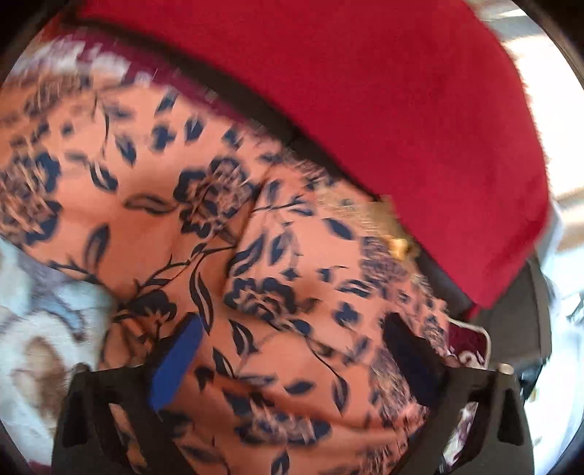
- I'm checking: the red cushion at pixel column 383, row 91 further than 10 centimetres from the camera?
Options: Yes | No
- Yes
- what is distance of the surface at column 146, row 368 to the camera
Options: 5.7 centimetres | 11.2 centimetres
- 5.7 centimetres
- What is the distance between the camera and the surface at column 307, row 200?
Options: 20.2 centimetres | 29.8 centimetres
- 20.2 centimetres
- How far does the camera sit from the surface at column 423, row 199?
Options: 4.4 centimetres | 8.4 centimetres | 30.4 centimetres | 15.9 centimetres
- 30.4 centimetres
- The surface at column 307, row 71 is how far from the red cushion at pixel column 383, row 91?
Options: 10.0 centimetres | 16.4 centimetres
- 10.0 centimetres
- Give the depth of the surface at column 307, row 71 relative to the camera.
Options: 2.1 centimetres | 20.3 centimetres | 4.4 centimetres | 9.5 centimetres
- 20.3 centimetres
